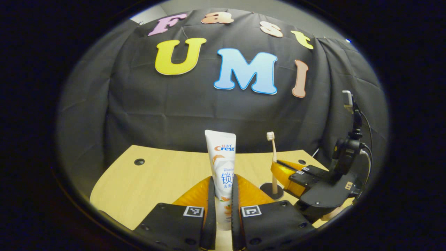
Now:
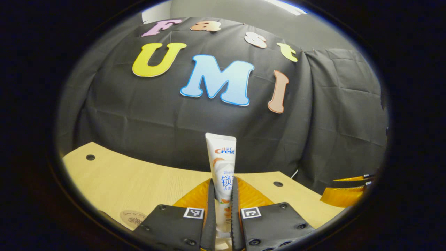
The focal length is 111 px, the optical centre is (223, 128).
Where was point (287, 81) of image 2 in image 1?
[307, 68]
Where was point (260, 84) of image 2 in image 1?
[284, 73]
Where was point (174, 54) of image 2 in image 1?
[196, 49]
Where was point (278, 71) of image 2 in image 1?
[299, 60]
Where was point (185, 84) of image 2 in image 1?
[217, 78]
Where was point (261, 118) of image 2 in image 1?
[286, 104]
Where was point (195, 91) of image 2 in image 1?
[228, 84]
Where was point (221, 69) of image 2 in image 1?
[248, 62]
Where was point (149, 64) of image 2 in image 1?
[173, 62]
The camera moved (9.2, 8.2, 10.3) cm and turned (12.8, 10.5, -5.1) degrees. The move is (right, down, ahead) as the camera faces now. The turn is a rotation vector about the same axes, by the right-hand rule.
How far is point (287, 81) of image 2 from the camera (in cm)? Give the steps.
In image 1: (307, 68)
Lens distortion: too large to triangulate
Depth by eye ≈ 75.2 cm
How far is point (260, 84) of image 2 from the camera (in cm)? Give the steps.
In image 1: (284, 73)
Lens distortion: too large to triangulate
Depth by eye ≈ 69.8 cm
